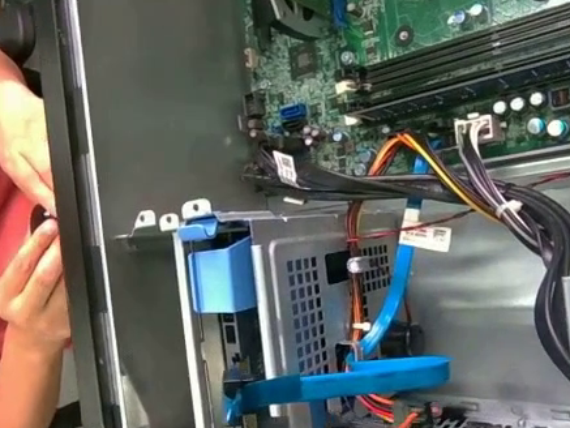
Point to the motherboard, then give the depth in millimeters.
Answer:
[485,0], 284 millimeters

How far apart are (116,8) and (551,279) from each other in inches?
9.69

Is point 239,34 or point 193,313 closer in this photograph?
point 193,313

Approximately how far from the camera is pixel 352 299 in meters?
0.273

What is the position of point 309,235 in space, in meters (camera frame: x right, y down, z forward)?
(0.012, 0.011, 0.251)

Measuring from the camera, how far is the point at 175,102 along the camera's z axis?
1.025ft

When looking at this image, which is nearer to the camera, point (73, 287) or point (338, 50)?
point (73, 287)

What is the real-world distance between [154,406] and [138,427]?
1.6cm

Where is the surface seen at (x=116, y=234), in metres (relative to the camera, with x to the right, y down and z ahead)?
(-0.083, 0.010, 0.254)

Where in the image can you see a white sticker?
(424, 240)

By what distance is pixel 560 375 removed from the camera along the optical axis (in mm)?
280

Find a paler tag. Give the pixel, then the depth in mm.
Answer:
[285,167], 279 mm

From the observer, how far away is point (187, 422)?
0.289 m

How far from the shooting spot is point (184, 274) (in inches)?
9.09

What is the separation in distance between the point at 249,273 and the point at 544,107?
172 mm

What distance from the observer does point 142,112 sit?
286mm

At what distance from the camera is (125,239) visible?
0.855ft

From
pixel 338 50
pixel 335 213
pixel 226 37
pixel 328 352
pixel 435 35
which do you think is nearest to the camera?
pixel 328 352

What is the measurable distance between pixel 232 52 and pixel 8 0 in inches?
82.62

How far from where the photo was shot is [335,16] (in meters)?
0.324
